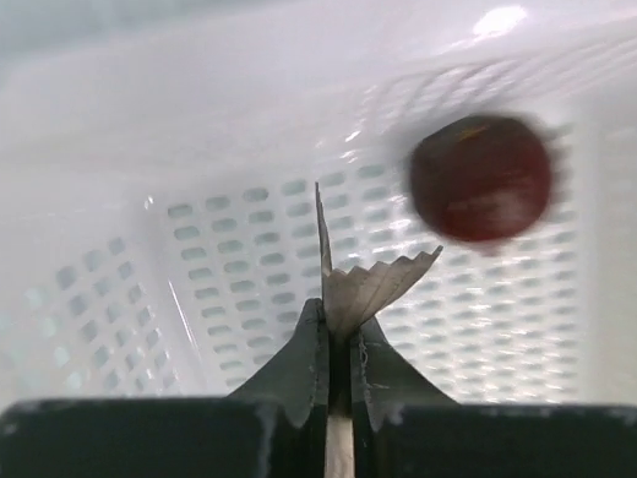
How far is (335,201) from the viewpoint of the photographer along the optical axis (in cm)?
19.0

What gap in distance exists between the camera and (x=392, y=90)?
148mm

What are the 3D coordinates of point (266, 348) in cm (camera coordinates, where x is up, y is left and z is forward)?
(-4.9, 2.3, 21.3)

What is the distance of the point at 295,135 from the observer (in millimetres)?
165

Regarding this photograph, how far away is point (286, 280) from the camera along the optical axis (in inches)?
7.92

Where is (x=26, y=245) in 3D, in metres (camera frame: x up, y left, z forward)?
(-0.002, 0.082, 0.137)

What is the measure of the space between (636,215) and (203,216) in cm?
17.1

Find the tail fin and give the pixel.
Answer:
(363, 286)

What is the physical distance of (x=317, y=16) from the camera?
5.15 inches

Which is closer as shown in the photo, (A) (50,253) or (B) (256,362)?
(A) (50,253)

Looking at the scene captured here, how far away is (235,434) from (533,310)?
0.209 meters

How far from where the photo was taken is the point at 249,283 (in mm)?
201

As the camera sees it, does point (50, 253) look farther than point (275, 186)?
No

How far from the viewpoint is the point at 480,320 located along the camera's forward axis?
0.213 m

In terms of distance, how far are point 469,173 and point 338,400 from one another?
8.3 cm

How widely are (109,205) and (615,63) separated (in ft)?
0.578

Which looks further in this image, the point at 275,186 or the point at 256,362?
the point at 256,362

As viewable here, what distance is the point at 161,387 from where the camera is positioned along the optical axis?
0.638 feet
